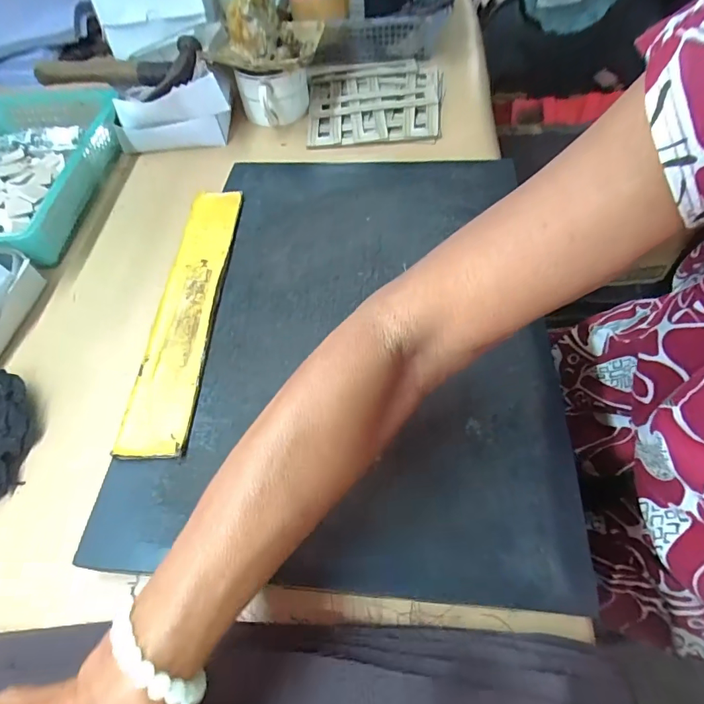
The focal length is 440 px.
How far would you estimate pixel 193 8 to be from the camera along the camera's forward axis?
507 millimetres

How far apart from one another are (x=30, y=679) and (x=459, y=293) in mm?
302

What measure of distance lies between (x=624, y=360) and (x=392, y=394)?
29.1cm

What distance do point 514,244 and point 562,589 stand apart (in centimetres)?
18.5

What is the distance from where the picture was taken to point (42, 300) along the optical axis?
16.39 inches

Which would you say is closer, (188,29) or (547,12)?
(188,29)

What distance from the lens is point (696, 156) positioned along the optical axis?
0.157m

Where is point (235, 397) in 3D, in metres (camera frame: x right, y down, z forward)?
(-0.082, 0.032, 0.312)

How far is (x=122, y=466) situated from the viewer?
0.953 ft

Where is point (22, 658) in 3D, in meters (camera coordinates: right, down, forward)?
(-0.184, 0.171, 0.246)

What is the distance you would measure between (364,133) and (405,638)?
1.653ft

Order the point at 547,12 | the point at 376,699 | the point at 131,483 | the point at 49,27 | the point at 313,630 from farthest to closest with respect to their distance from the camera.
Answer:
the point at 547,12 → the point at 49,27 → the point at 131,483 → the point at 313,630 → the point at 376,699

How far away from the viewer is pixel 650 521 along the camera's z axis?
10.78 inches

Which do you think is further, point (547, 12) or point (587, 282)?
point (547, 12)

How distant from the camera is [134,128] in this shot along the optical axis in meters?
0.489

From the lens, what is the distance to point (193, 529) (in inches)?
7.55

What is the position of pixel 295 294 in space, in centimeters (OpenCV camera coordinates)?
(-4.7, -4.8, 36.3)

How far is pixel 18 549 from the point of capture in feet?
0.948

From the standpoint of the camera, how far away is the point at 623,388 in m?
0.396

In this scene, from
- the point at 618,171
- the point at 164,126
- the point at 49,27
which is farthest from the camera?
the point at 49,27

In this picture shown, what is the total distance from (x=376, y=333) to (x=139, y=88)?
0.499 m

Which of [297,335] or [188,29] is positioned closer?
[297,335]

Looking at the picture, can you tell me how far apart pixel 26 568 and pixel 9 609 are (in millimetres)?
24
